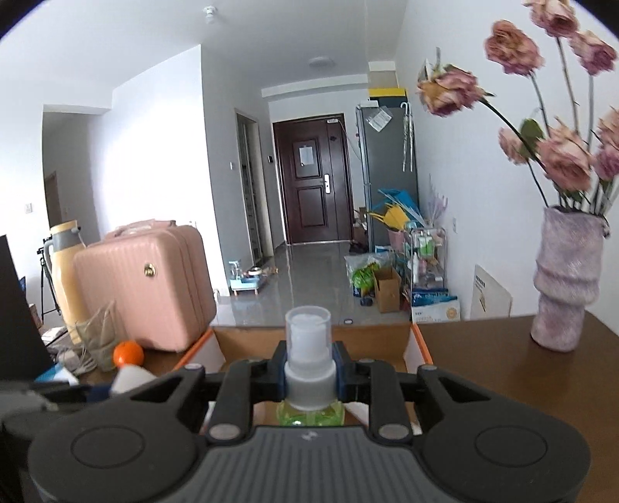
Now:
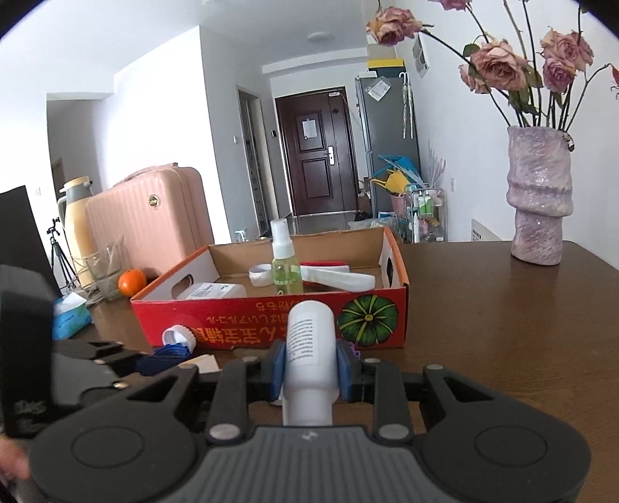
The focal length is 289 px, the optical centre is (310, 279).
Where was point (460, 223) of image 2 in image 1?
[461, 265]
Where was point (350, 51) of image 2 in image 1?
[351, 77]
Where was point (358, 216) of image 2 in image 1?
[352, 247]
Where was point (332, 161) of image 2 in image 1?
[327, 190]
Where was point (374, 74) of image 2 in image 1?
[376, 103]
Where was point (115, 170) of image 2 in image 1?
[112, 193]
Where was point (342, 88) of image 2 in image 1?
[341, 115]
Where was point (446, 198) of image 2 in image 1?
[447, 237]
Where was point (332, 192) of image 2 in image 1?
[327, 221]
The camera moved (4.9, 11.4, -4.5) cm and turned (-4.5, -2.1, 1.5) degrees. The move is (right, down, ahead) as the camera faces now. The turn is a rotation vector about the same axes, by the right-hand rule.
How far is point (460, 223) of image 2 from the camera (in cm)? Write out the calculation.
In image 1: (461, 265)
Lens distortion: too large to triangulate
Estimated depth ≈ 155.7 cm
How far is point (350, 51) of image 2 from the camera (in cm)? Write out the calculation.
In image 1: (351, 77)
Lens distortion: too large to triangulate
Estimated depth ≈ 339.4 cm
